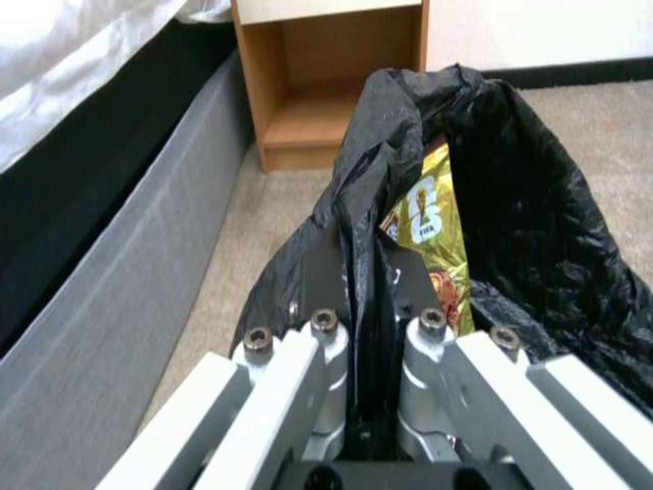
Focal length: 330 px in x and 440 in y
Operator: Guess how far point (393, 295) is from the lens. (in centimetres) A rough figure will do.
Robot: About 10 cm
Operator: Guess how far point (86, 288) is from the lens. (in centimetres) A rough figure will do.
Robot: About 39 cm
Operator: Guess how far point (456, 385) is from the lens. (in centimetres) A rough figure will do.
Robot: About 8 cm
